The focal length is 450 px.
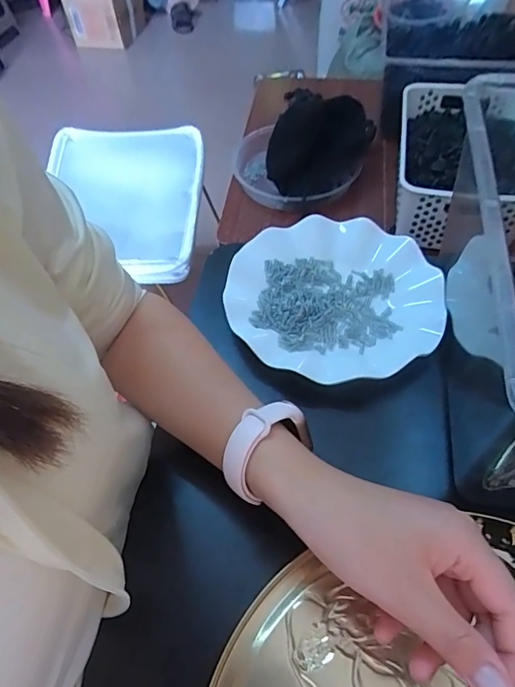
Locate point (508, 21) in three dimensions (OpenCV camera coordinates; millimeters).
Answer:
(495, -621, 987)

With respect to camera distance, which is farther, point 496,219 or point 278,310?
point 278,310

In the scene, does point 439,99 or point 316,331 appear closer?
point 316,331

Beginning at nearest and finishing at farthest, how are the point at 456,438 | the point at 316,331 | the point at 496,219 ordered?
1. the point at 496,219
2. the point at 456,438
3. the point at 316,331

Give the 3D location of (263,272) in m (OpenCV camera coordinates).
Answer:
(0.006, -0.062, 0.430)

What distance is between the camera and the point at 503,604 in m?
0.19

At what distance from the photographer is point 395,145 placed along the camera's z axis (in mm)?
980

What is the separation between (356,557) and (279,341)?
0.20 m

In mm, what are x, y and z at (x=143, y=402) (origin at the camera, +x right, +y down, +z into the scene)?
(-78, 41, 309)

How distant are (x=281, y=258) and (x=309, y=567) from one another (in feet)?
0.91

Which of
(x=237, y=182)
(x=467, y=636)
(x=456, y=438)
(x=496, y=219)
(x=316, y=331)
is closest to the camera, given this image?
(x=467, y=636)

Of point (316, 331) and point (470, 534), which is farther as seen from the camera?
point (316, 331)

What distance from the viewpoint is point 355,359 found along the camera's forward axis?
37.5cm

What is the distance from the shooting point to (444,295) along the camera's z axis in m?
0.40

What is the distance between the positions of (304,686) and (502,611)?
12.1 cm

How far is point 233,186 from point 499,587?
31.97 inches

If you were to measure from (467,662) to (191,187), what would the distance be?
1.22 meters

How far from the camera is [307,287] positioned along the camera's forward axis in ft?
1.40

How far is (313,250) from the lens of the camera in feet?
1.48

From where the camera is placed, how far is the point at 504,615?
0.19 m

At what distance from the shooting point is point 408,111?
89.9cm

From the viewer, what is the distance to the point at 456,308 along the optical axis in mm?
380

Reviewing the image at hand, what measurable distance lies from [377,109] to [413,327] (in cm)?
74.0
